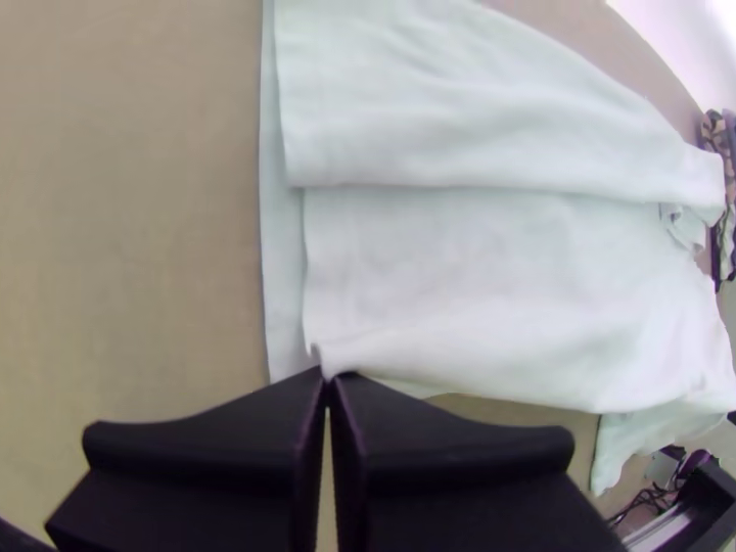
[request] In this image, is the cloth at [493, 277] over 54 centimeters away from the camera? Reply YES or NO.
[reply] NO
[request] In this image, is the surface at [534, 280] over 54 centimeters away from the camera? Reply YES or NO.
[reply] NO
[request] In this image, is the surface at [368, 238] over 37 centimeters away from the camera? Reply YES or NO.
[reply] NO
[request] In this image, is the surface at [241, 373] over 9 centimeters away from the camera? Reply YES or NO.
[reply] YES
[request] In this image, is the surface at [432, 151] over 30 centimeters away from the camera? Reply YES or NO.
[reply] NO
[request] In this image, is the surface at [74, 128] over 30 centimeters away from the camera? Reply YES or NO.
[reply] NO
